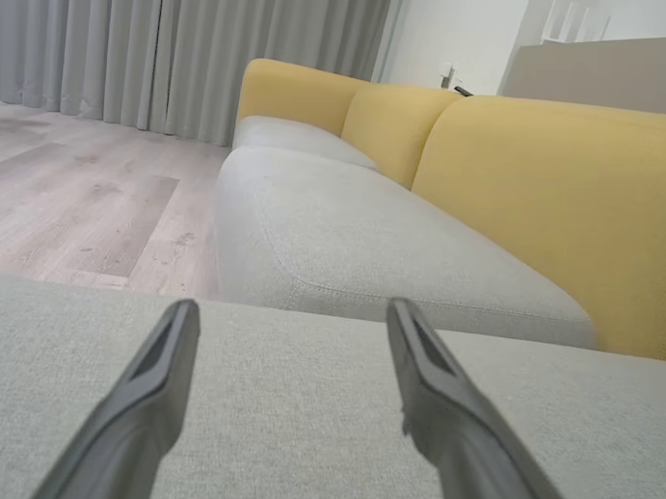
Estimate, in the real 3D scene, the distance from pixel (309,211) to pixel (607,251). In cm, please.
52.6
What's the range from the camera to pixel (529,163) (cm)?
112.7
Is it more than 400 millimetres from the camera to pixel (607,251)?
yes
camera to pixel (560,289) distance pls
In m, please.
0.860
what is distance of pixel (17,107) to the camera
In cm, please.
312.0
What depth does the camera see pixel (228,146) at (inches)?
141.5
